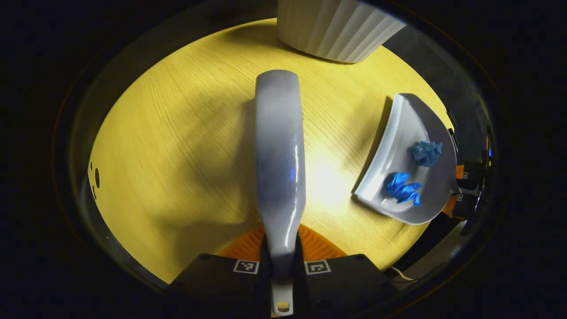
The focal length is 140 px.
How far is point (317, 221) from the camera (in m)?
0.164
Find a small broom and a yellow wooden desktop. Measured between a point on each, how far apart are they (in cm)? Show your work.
Small broom: at (280, 155), depth ≈ 9.0 cm
Yellow wooden desktop: at (177, 145), depth ≈ 14.8 cm
Gap in the image plane ≈ 13.8 cm
Depth gap = 14.8 - 9.0 = 5.8 cm
Straight-line distance = sqrt(gap in the image plane^2 + depth gap^2) = sqrt(13.8^2 + 5.8^2) = 15.0 cm
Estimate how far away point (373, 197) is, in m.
0.169
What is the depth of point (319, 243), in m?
0.093
